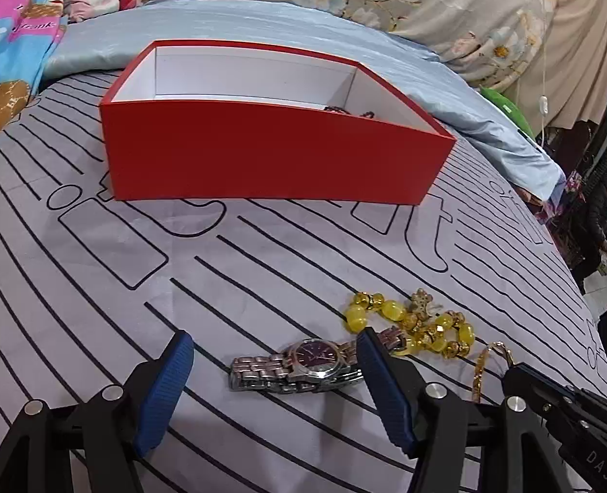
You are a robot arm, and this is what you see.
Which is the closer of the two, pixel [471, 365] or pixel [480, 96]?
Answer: pixel [471, 365]
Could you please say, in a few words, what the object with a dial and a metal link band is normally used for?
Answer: Telling the time
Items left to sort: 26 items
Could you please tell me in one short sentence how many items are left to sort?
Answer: There are 26 items left to sort.
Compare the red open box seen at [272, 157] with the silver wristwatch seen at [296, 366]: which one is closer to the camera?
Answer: the silver wristwatch
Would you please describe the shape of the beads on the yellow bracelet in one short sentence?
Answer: The yellow beads are round.
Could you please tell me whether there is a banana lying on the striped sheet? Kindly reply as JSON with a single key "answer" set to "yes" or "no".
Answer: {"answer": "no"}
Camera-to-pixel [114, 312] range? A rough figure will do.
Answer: 113 millimetres
